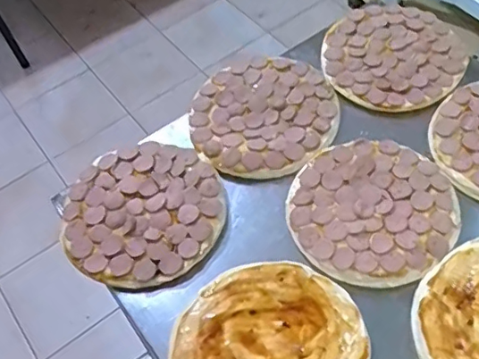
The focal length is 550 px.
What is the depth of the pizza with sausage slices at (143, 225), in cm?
69.3
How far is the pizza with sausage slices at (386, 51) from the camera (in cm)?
83.1
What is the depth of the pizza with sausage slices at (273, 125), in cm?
77.3
